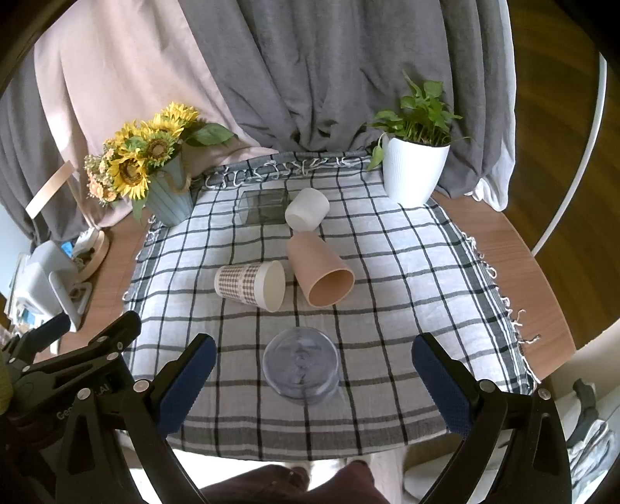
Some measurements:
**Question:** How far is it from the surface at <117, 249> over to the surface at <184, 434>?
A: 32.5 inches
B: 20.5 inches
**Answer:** B

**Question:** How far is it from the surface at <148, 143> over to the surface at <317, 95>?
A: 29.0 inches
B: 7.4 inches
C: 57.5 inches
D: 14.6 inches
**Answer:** D

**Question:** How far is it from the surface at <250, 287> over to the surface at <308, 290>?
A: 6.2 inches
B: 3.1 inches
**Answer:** B

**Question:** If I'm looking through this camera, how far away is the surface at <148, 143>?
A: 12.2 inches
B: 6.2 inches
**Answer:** A

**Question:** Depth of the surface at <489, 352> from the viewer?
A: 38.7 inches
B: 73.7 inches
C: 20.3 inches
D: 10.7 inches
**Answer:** D

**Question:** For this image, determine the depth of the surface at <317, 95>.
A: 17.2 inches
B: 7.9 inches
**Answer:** A

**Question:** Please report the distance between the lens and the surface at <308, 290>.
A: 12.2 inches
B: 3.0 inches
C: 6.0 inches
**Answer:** A

